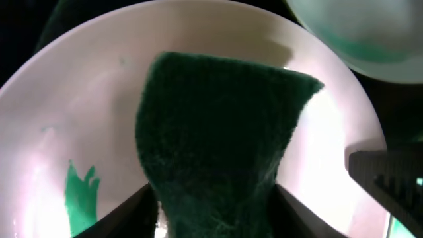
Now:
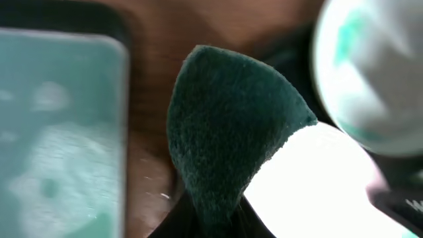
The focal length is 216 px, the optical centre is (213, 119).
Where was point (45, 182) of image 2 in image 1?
out of view
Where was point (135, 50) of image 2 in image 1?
out of view
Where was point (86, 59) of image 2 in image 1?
out of view
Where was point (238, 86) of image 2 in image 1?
moved
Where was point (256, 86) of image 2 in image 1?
moved
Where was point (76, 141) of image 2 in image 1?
out of view
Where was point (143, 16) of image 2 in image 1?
out of view
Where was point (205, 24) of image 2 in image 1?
out of view
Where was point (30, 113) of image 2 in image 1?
out of view
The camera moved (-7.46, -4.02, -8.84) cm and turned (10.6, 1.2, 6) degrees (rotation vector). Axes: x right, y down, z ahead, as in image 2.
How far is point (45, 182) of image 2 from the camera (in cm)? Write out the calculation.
In image 1: out of view, so can't triangulate
Estimated depth ≈ 15.5 cm
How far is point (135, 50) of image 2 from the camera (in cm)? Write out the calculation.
In image 1: out of view, so can't triangulate
Estimated depth ≈ 18.3 cm
